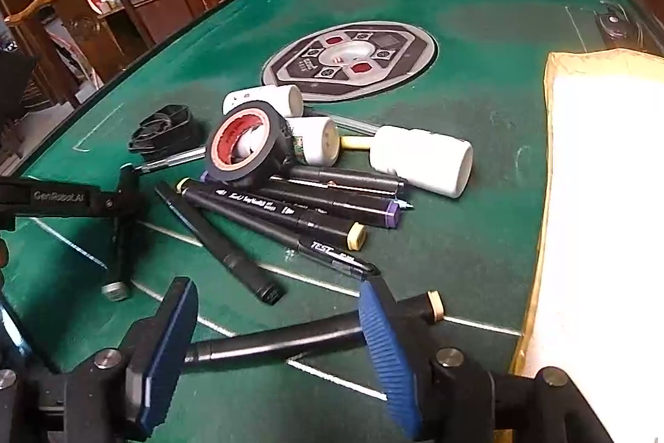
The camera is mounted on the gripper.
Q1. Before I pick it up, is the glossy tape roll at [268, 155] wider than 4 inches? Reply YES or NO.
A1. NO

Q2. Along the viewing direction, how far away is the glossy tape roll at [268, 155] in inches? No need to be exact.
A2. 9

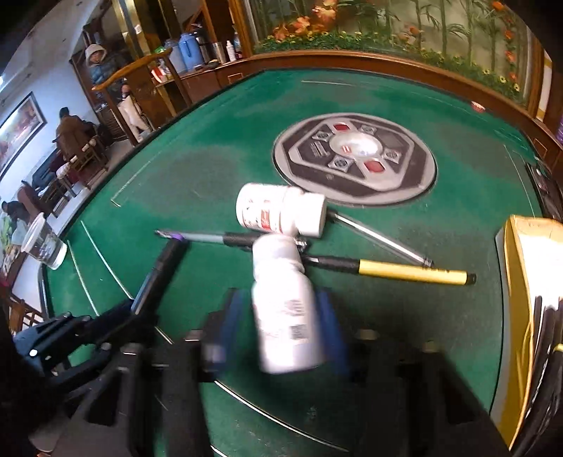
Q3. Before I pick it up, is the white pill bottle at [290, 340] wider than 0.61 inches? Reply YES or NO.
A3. YES

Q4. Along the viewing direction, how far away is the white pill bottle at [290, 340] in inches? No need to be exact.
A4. 4

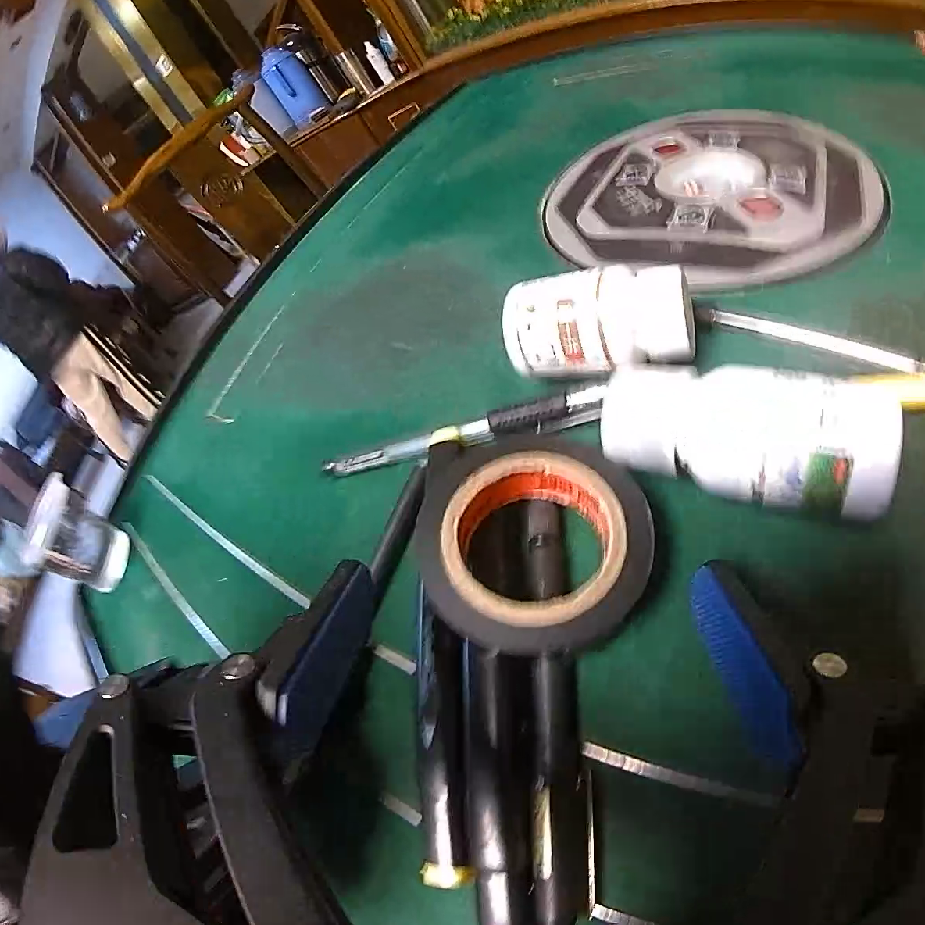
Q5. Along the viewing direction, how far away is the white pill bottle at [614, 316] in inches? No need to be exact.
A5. 6

